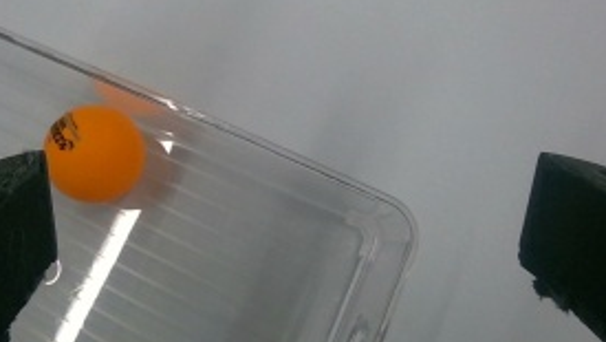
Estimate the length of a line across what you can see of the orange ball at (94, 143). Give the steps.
True size ~ 3.8 cm
Opposite edges: (94, 107), (94, 201)
Apparent size = 201 - 107 = 94 px
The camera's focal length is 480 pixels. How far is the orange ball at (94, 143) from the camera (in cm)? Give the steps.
Depth = focal length * true size / apparent size = 480 * 3.8 / 94 = 19.4 cm
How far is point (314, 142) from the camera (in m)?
0.214
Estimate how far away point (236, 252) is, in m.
0.209
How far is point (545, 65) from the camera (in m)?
0.207
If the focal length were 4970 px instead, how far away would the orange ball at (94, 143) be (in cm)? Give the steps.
Depth = focal length * true size / apparent size = 4970 * 3.8 / 94 = 200.9 cm
